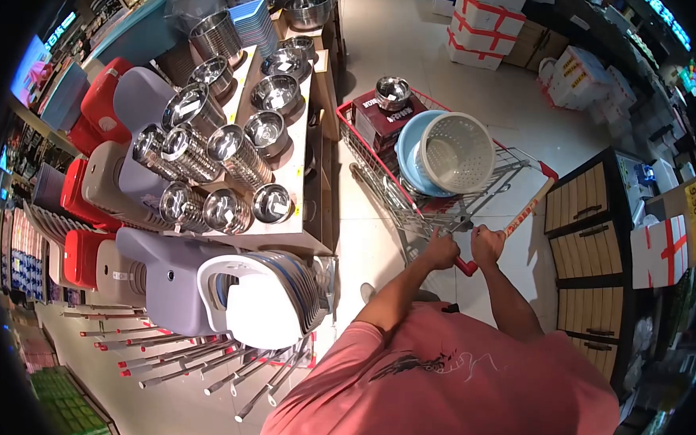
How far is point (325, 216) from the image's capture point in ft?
4.660

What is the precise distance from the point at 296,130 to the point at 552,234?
6.037ft

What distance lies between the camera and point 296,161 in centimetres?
81.2

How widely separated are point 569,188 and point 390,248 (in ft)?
4.503

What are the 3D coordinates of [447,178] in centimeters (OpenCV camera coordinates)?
(39.5, -15.5, 89.7)

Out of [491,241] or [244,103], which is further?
[244,103]

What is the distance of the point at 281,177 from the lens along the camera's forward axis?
0.805m

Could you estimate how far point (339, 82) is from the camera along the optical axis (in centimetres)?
178.1

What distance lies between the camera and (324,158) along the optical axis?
1525 millimetres

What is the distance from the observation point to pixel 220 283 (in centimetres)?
76.8

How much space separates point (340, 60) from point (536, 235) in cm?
213.9

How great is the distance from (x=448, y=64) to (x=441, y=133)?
5.530ft

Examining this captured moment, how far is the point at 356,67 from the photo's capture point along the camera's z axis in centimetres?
192.4

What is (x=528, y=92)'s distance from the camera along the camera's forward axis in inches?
68.83

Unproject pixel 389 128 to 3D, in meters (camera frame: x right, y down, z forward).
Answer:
(0.157, -0.342, 0.880)

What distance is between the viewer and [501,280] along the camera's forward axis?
1.545ft

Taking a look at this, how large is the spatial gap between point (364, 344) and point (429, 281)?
3.988 feet

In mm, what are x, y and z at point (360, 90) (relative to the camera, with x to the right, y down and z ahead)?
(95, -1103, 1910)

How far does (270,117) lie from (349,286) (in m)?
1.099
